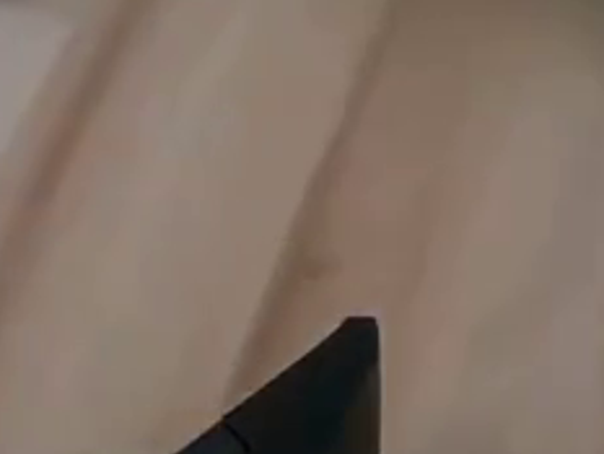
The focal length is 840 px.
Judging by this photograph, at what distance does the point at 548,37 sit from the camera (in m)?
0.228

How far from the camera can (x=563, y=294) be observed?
0.206 meters

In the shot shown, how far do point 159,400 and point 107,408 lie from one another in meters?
0.014

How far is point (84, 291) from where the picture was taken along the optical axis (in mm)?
238

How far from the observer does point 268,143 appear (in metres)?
0.238

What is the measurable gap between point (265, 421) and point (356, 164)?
159 millimetres

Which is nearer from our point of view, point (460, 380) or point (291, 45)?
point (460, 380)

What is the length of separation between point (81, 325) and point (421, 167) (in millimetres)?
100

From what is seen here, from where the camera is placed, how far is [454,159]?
22.4 cm

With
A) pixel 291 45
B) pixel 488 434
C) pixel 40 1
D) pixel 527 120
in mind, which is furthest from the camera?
pixel 40 1

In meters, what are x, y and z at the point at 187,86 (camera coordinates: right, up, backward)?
(-0.032, 0.041, -0.250)

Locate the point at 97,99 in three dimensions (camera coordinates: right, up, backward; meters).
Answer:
(-0.058, 0.037, -0.256)

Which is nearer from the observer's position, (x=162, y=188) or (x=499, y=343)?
(x=499, y=343)

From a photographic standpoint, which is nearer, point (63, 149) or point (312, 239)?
point (312, 239)

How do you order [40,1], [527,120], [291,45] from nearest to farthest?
[527,120] → [291,45] → [40,1]

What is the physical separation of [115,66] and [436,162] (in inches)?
3.98

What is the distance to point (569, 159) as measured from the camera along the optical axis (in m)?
0.216

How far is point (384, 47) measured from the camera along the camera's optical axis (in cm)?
23.9

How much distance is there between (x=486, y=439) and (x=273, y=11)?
0.137 meters

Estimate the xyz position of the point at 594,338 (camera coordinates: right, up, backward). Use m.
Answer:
(0.073, -0.028, -0.200)

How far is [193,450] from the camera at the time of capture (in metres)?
0.071

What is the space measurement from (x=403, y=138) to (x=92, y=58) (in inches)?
3.87

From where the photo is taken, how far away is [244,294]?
22.7 cm
